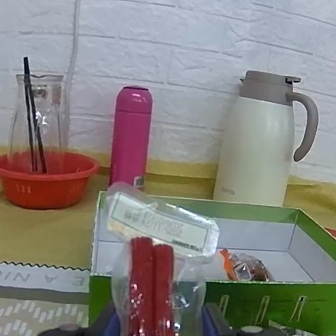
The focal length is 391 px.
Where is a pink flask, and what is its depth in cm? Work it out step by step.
Position in the image: (131, 137)
Edges: (112, 135), (149, 139)
Size in pixels = sqrt((149 - 112)**2 + (139 - 135)**2) = 37 px
Actual size ~ 6.3 cm
Depth = focal length * actual size / size in pixels = 391 * 6.3 / 37 = 66.6 cm
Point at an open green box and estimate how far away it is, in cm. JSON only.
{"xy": [290, 304], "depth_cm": 32.2}
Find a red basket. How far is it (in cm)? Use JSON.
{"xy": [44, 179], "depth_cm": 54.0}
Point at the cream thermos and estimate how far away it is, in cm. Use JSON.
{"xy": [263, 143], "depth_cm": 62.5}
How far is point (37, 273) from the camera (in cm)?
40.3
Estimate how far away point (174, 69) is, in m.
0.68
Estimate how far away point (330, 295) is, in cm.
32.6
